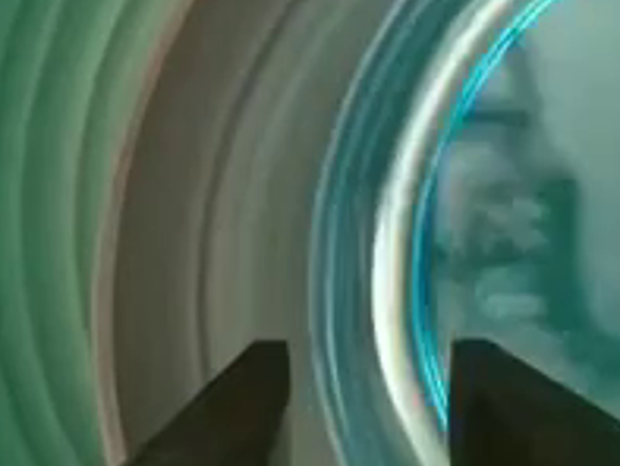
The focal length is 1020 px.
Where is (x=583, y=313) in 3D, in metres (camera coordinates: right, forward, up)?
(0.043, 0.165, -0.013)

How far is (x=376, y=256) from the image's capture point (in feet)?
0.53

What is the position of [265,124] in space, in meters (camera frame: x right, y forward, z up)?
(-0.007, 0.156, 0.017)

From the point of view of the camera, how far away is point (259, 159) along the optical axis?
6.15 inches

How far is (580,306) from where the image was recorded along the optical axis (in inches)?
6.48

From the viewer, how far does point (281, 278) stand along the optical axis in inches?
6.25

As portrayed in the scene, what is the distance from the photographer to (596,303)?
0.540ft

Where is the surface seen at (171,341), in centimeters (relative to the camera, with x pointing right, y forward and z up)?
(-2.1, 15.3, -1.6)

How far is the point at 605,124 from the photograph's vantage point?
163 millimetres

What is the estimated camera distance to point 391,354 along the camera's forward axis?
0.16m

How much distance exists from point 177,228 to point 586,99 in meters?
0.07

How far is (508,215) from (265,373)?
0.08 metres

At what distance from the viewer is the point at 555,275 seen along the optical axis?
0.539 feet

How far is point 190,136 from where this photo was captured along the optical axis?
0.498ft
